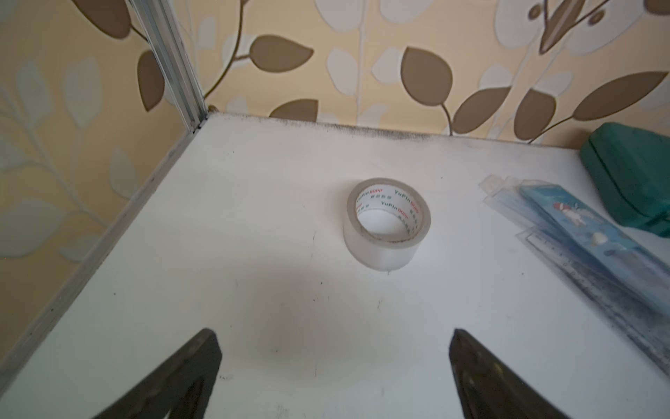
1. What distance separates point (466, 377) from the camera? (in mm) Just the number.
83
2. Let me know the depth of point (454, 68). (in mm) Just the number.
401
3. Given point (306, 380) and point (184, 52), return the one closer to the camera.
point (306, 380)
4. Can you estimate how far point (345, 96) is from point (306, 380)? (in mm) Just the number.
423
5. point (345, 96) further than 800 millimeters from cam
No.
6. Estimate how far from the lens point (608, 74) is. (in mm) Just the number.
384
7. depth of point (243, 166)
(in mm) Just the number.
371
